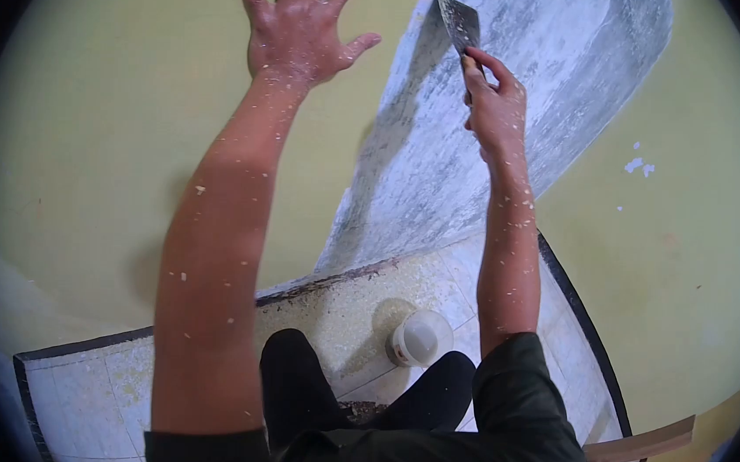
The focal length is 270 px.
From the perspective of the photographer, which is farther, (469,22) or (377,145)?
(377,145)

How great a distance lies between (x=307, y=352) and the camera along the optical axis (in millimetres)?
654

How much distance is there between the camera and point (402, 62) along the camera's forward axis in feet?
1.05

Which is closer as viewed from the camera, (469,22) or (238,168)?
(238,168)

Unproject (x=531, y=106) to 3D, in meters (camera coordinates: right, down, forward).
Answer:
(0.418, -0.323, 0.551)

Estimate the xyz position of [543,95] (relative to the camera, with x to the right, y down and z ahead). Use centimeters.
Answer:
(45.1, -35.6, 52.7)

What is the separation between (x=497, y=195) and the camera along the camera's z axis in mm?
269

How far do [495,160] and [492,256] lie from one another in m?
0.11

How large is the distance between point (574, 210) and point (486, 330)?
5.112 ft

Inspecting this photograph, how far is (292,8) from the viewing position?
0.18 meters

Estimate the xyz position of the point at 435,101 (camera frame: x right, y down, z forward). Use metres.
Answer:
(0.114, -0.226, 0.420)

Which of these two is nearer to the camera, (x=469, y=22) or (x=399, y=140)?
(x=469, y=22)

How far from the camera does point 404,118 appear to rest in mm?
427

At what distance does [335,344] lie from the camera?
90.4cm

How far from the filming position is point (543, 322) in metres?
1.24

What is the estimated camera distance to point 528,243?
265 millimetres

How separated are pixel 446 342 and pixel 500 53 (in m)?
0.91

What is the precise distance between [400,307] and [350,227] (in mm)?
535

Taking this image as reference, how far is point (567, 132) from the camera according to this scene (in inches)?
31.57

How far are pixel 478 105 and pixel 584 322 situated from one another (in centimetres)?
189.3

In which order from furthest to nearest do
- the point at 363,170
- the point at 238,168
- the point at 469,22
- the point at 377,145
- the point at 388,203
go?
1. the point at 388,203
2. the point at 363,170
3. the point at 377,145
4. the point at 469,22
5. the point at 238,168

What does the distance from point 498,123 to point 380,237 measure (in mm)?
630

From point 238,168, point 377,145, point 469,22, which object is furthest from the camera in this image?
point 377,145
